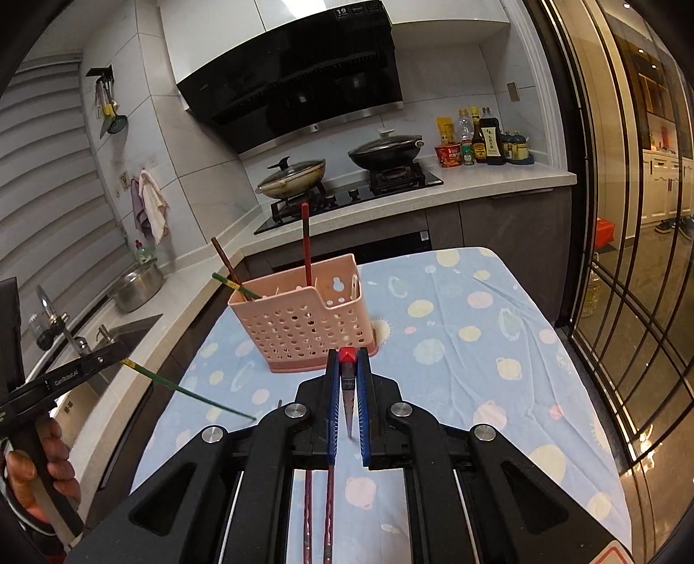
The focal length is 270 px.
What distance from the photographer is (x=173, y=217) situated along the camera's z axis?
891 mm

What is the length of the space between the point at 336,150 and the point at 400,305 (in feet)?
3.591

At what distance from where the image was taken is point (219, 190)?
1.077m

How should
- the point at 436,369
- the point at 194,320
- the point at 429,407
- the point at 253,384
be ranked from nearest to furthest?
the point at 429,407 < the point at 436,369 < the point at 253,384 < the point at 194,320

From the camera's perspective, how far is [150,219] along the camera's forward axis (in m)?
0.829

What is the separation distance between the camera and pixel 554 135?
0.673m

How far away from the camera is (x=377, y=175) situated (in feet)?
3.409

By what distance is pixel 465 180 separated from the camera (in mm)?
856

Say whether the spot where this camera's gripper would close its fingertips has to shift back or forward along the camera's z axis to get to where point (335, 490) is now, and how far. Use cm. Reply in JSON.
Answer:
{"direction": "forward", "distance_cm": 10.7}

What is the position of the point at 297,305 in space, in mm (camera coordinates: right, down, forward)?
(-66, 17, 343)

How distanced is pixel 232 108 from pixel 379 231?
0.864 metres

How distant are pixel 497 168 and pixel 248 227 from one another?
45.45 inches

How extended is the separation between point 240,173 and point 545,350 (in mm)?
1489

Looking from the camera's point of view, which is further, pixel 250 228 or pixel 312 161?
pixel 250 228

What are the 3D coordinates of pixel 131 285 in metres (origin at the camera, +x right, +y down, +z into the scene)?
(-0.811, -0.024, 0.762)

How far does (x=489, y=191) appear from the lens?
2.499 ft

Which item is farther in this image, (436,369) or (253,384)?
(253,384)

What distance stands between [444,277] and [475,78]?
126.4 centimetres

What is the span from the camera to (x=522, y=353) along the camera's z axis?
0.307 metres

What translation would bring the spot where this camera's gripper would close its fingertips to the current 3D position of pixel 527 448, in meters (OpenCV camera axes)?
(0.191, 0.132, 0.075)

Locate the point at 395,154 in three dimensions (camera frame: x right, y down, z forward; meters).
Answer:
(0.177, -0.520, 0.919)

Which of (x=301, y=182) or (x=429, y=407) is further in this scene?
(x=301, y=182)

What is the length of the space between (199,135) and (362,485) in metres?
1.345

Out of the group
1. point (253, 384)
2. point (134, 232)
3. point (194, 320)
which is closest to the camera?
point (253, 384)

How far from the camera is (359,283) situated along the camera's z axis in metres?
0.373

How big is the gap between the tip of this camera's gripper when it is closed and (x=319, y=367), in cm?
29.2

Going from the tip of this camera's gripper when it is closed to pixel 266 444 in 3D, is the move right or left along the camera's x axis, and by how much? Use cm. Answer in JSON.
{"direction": "left", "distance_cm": 2.2}
